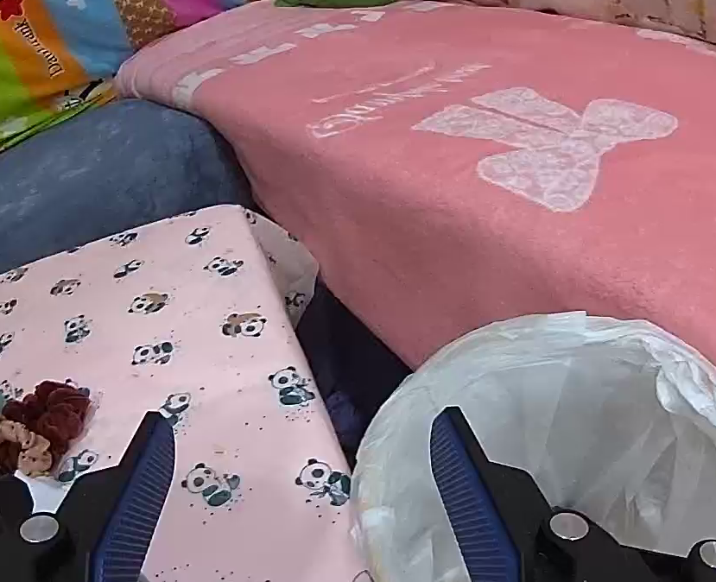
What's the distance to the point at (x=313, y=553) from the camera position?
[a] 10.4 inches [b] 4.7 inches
[a]

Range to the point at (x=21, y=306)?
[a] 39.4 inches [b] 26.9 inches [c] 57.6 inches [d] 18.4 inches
[d]

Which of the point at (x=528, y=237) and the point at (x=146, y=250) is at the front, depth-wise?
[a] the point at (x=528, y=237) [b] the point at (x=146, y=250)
[a]

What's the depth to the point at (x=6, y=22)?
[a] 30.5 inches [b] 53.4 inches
[a]

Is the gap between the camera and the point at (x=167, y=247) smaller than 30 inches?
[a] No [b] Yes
[b]

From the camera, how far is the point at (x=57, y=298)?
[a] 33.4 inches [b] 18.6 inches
[b]

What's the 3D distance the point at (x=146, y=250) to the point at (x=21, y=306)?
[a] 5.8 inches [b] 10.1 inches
[a]

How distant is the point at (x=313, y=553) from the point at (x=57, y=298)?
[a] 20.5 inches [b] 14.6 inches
[b]

